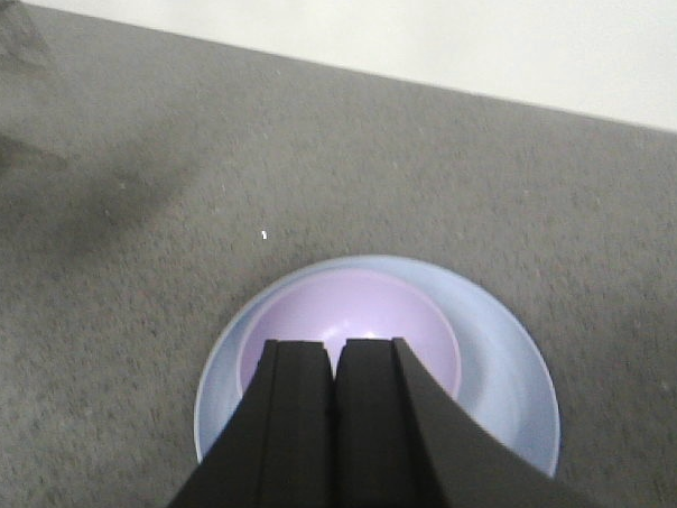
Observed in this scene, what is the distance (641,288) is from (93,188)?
1.620ft

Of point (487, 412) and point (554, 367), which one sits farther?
point (554, 367)

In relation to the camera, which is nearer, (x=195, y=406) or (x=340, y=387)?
(x=340, y=387)

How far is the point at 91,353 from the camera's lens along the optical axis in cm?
42.1

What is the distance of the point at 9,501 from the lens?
13.94 inches

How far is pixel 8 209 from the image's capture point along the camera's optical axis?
534 millimetres

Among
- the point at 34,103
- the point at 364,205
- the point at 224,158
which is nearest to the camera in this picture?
the point at 364,205

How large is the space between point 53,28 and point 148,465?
2.234 feet

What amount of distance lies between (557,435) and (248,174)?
35.6cm

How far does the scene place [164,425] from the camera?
0.381 m

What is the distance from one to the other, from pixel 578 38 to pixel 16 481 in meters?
0.578

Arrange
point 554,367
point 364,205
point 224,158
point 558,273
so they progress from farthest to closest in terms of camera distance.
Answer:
1. point 224,158
2. point 364,205
3. point 558,273
4. point 554,367

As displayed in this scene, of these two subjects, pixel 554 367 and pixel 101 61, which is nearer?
pixel 554 367

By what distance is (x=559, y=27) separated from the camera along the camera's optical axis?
521 millimetres

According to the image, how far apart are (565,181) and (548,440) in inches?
10.36

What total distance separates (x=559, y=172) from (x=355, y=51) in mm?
276

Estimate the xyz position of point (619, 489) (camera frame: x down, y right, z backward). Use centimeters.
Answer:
(13.9, 16.6, -33.8)

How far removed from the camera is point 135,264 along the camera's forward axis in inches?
18.79

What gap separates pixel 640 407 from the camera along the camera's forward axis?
36.9 centimetres

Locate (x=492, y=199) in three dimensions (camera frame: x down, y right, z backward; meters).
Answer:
(-0.050, 0.139, -0.500)

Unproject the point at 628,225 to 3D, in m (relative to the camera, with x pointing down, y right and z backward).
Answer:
(-0.024, 0.242, -0.470)

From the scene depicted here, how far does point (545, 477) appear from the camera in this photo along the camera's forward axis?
0.238ft

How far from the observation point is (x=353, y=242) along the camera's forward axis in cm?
47.6
